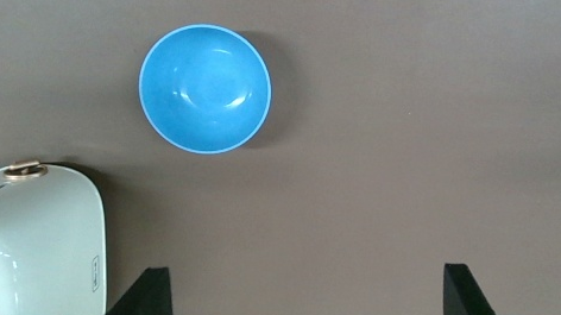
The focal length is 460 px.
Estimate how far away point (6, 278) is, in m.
0.395
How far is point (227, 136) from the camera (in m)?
0.501
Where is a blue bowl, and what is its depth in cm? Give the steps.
Location: (205, 77)
Endpoints: (139, 88), (270, 88)
Apparent span = 270 − 139 = 131 px
True span ≈ 13.5 cm
Depth = focal length × true span / apparent span = 460 × 13.5 / 131 = 47.4 cm
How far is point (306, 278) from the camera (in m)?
0.571
